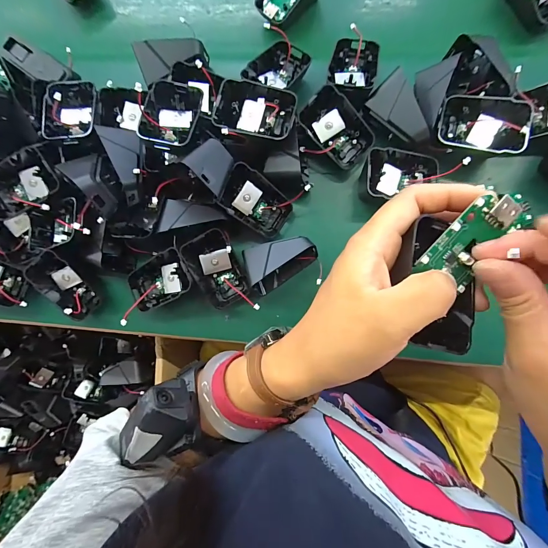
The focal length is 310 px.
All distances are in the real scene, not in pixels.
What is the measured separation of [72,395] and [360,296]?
1.683 feet

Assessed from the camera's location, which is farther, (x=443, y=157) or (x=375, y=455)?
(x=443, y=157)

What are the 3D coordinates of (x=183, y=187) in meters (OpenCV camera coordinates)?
(-0.086, -0.083, 0.298)

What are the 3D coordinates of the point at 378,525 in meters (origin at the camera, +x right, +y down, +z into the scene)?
(0.050, 0.119, 0.148)

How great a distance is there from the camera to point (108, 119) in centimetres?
30.9

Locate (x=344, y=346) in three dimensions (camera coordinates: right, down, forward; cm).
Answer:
(3.4, 3.5, 14.9)

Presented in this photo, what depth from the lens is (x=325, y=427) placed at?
7.84 inches

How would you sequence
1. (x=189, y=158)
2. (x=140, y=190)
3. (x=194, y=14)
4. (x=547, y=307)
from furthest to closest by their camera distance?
(x=194, y=14) > (x=140, y=190) > (x=189, y=158) > (x=547, y=307)

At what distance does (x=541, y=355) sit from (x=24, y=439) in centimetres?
74.6

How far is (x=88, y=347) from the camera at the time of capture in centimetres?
47.5

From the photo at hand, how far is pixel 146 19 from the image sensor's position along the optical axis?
1.194 ft

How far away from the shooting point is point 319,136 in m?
0.300

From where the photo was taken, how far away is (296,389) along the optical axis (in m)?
0.173

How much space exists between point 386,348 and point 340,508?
8.4cm

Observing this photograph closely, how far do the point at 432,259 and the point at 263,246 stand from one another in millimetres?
152

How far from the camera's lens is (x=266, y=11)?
0.327 meters

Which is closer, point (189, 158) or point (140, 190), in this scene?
point (189, 158)

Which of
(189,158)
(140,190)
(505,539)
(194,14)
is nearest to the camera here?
(505,539)

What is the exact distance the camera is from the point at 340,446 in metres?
0.186

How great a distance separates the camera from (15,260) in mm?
323

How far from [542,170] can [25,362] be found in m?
0.718

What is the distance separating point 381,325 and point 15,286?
0.378 meters

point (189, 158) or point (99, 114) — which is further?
point (99, 114)
